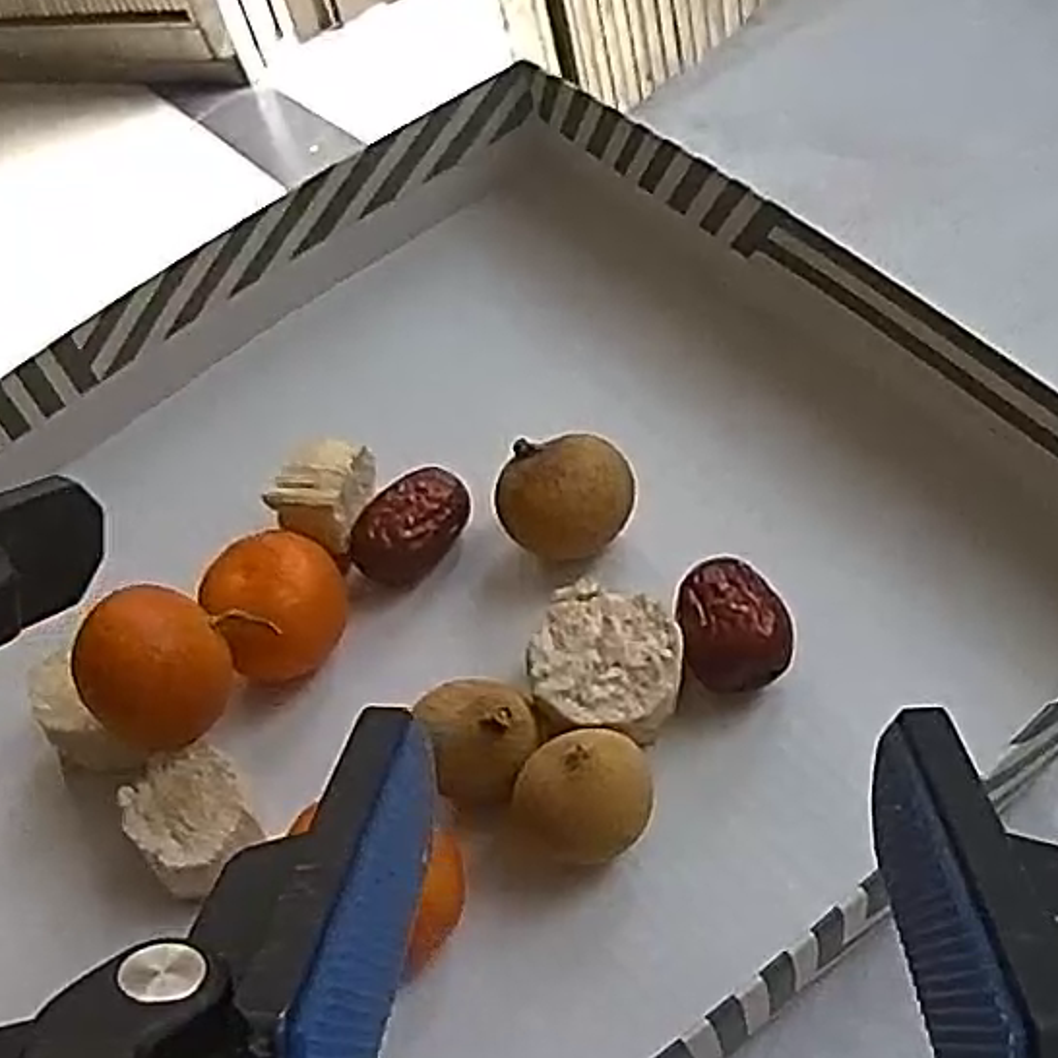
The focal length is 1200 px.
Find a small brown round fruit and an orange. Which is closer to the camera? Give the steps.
Small brown round fruit: pixel (586, 791), depth ~ 19.6 cm
Orange: pixel (274, 590), depth ~ 22.8 cm
Compare the depths: 19.6 < 22.8
Answer: small brown round fruit
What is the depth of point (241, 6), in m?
1.821
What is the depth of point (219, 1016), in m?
0.072
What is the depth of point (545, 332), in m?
0.297
